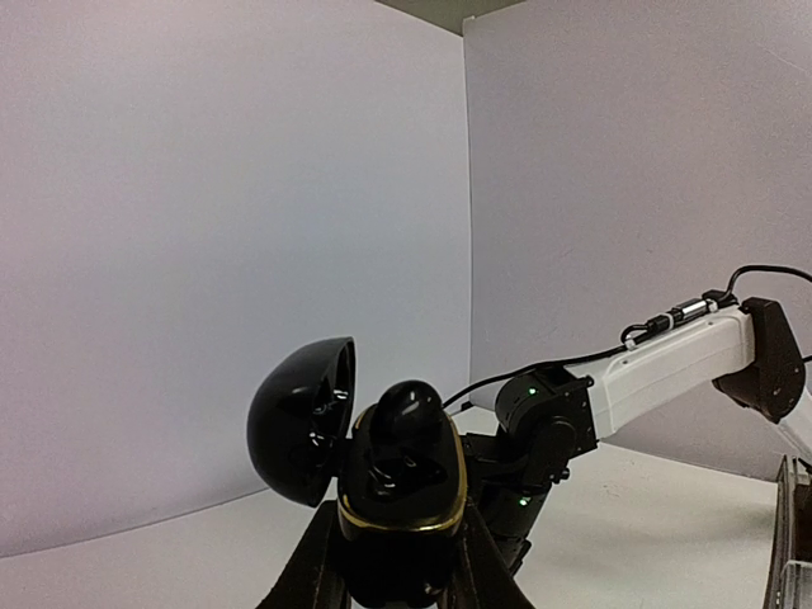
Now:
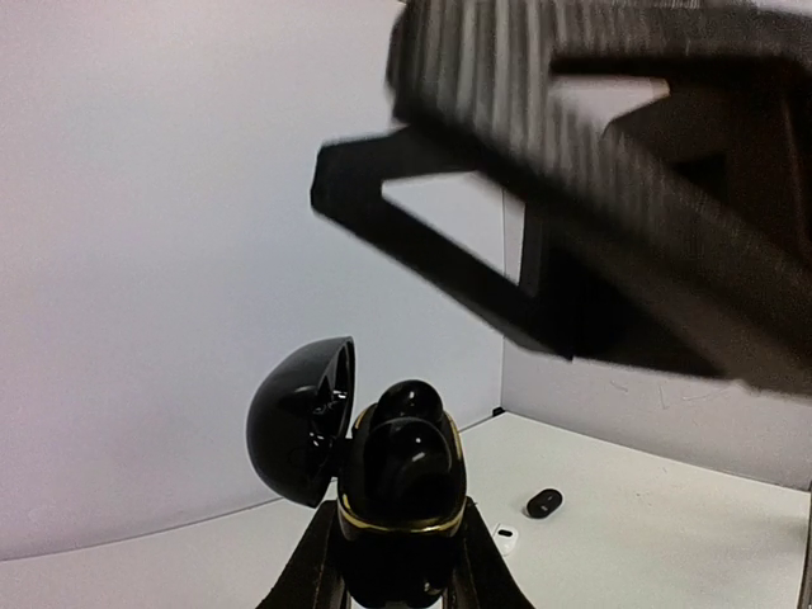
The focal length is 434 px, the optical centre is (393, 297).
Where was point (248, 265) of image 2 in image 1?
[217, 262]
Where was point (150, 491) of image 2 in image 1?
[124, 488]
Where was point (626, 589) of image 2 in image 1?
[593, 578]
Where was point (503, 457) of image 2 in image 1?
hidden
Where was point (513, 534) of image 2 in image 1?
hidden
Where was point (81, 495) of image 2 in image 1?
[56, 493]
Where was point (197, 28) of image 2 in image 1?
[169, 26]
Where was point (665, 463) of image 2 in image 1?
[632, 455]
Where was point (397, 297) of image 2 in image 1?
[365, 293]
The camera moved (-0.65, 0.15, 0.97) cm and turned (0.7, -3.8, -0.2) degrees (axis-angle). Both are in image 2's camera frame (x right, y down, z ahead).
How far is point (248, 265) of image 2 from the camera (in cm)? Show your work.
Match in image 1: (217, 262)
Lens distortion: too large to triangulate
Depth by eye ≈ 60.2 cm
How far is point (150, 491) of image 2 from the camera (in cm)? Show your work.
Match in image 1: (124, 488)
Lens distortion: too large to triangulate
Depth by eye ≈ 51.9 cm
